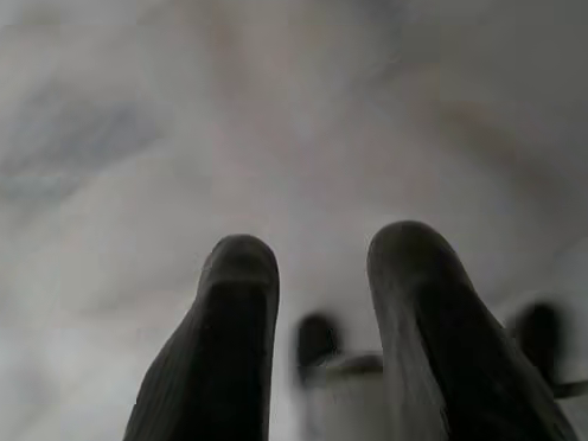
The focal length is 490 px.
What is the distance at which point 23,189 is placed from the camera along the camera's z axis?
2.226ft

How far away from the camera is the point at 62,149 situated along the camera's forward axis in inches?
26.86

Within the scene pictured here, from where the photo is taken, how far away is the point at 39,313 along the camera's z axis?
658 mm

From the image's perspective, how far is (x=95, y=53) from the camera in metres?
0.720

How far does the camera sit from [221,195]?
2.134 feet

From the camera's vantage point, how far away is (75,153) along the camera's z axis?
67.8cm

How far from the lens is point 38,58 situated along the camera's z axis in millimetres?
730

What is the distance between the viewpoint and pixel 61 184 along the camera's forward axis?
2.196 ft

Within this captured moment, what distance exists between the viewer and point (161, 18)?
2.374ft
